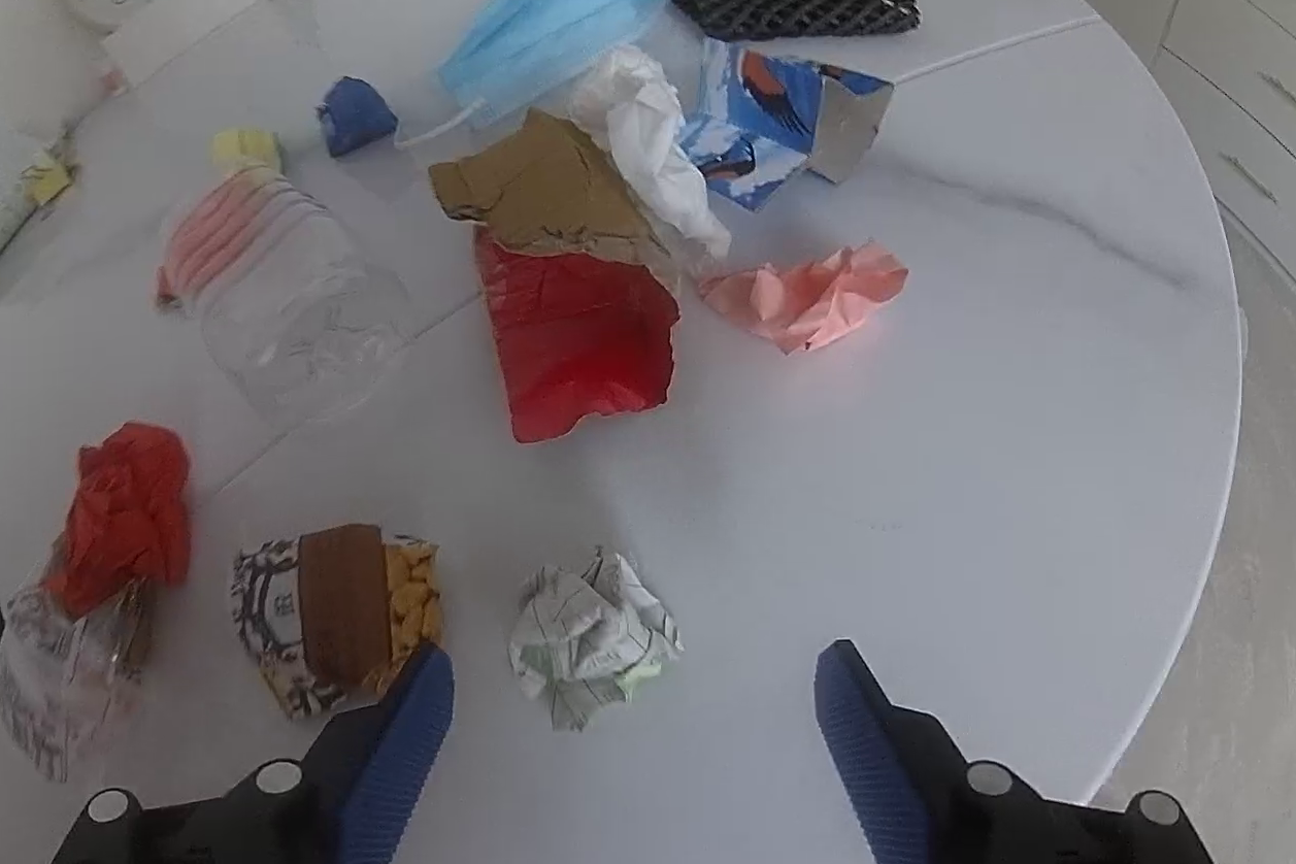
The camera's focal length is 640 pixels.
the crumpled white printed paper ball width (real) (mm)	37
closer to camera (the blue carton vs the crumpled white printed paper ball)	crumpled white printed paper ball
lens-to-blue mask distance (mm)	227
